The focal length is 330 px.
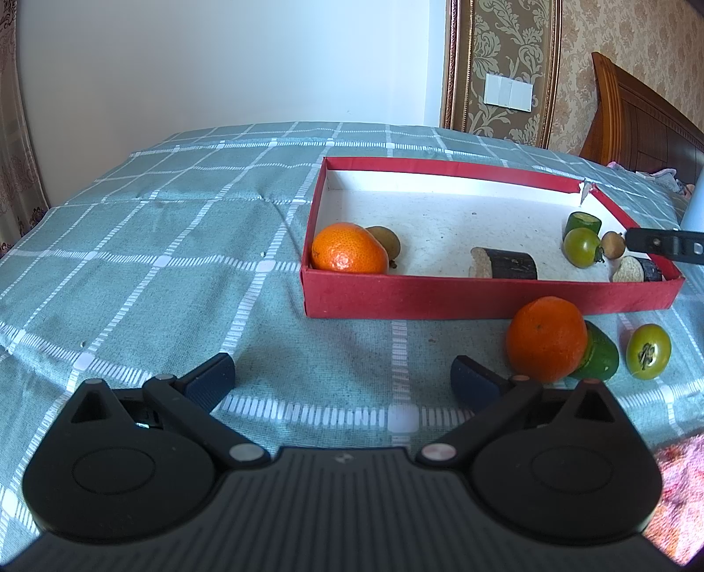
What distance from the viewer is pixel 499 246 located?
24.1 centimetres

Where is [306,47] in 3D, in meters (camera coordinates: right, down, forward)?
(-0.091, -0.575, 0.671)

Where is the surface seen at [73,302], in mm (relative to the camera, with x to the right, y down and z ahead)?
(-201, 19, 183)

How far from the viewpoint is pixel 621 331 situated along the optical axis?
16.6 cm

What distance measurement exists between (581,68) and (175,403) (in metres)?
1.315

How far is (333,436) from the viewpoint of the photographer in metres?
0.126

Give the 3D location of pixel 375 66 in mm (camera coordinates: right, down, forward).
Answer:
(87, -552, 725)

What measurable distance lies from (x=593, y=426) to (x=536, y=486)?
1.13 inches

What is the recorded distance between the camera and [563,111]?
2.690 feet

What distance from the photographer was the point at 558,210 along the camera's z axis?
0.302m

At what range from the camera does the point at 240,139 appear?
0.481 m

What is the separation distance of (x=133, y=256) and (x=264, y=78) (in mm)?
678

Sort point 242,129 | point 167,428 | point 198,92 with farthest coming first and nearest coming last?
point 198,92, point 242,129, point 167,428

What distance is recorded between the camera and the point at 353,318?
181 millimetres

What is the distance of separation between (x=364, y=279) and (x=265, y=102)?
766 mm

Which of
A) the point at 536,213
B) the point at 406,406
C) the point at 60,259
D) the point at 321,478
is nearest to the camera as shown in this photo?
the point at 321,478

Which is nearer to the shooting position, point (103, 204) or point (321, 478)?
point (321, 478)

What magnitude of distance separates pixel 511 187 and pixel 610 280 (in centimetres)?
14.8

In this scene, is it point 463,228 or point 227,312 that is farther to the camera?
point 463,228

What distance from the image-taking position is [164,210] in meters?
0.292

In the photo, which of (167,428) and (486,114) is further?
(486,114)

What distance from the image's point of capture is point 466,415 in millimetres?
130

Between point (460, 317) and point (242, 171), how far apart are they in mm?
314
